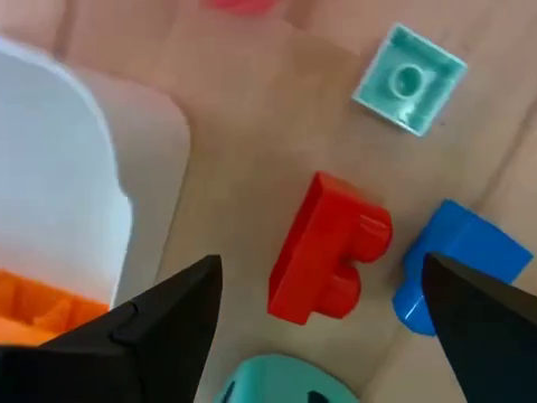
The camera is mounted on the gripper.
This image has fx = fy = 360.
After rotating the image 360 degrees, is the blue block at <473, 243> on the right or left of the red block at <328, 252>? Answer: right
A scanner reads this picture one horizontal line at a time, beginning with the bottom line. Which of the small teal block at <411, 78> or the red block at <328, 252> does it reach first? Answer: the red block
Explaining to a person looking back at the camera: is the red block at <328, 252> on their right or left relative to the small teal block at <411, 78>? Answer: right
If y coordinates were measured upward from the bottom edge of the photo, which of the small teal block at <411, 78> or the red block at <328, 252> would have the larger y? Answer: the small teal block
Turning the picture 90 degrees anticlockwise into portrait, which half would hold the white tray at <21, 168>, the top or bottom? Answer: bottom
